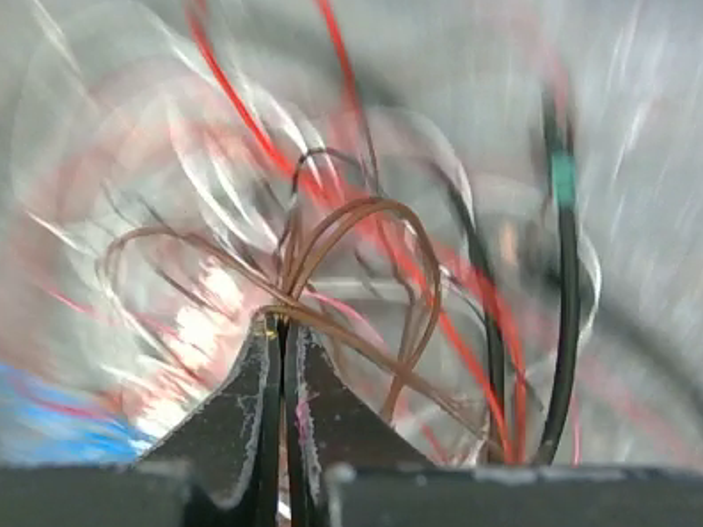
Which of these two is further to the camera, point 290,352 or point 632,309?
point 632,309

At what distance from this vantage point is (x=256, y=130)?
1.069 feet

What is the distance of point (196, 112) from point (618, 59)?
196mm

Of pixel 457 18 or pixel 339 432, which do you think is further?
pixel 457 18

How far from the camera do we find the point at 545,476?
3.6cm

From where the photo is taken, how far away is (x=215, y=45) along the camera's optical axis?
33.4cm

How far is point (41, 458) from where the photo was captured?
1.025 feet

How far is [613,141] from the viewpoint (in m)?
0.313

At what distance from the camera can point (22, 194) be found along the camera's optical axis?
33.2cm

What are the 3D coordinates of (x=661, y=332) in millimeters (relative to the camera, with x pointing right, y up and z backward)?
(129, -29, -301)

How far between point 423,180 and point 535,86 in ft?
0.218

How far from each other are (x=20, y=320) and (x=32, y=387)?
0.033 metres

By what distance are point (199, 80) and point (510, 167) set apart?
15.3cm

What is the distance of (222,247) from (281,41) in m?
0.104

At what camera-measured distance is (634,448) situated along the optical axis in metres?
0.296

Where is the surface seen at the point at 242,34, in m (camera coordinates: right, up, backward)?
(-0.054, 0.112, -0.334)

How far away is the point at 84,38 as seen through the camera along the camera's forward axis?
341 mm

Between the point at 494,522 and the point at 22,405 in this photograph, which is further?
the point at 22,405

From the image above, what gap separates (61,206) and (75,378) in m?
0.084

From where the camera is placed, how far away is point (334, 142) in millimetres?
321

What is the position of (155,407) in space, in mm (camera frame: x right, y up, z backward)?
(-89, -65, -310)

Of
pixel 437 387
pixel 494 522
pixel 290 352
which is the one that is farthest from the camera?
pixel 437 387

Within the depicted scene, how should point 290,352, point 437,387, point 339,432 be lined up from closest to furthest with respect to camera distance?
point 339,432 < point 290,352 < point 437,387
